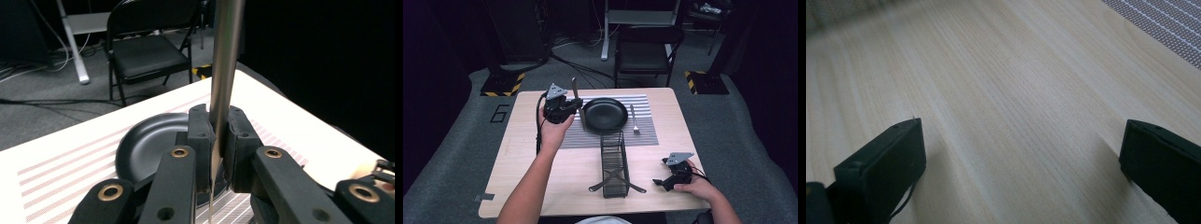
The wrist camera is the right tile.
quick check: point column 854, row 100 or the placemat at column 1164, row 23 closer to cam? Point column 854, row 100 is closest.
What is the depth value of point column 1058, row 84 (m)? The camera is 0.117 meters from point column 1058, row 84.
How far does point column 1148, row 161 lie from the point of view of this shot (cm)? 6.6 centimeters or so.
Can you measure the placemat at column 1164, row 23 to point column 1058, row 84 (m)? My estimate is 0.092 meters.
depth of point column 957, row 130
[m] The depth is 0.105 meters.
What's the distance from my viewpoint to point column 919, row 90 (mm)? That's 117 millimeters.
